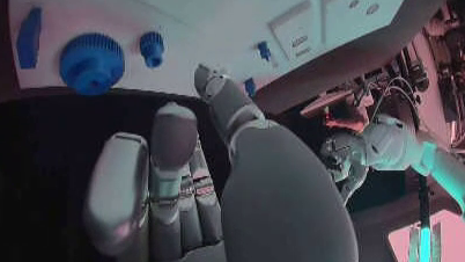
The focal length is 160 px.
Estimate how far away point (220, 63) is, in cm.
20.4
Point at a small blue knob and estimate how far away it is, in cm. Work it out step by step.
Position in the image: (150, 49)
Opposite edges: (152, 31), (152, 67)
Apparent size = 67 − 31 = 36 px
Actual size ≈ 2.7 cm
Distance from the camera = focal length × actual size ÷ apparent size = 160 × 2.7 ÷ 36 = 12.0 cm
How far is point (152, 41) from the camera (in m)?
0.113
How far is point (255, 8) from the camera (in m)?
0.127
